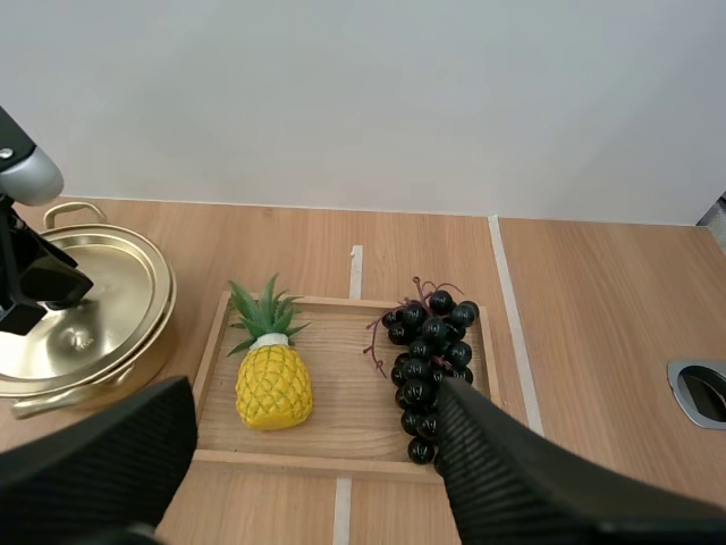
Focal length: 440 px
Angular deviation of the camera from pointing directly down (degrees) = 38
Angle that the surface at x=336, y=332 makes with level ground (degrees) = 1
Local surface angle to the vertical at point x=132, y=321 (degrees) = 86
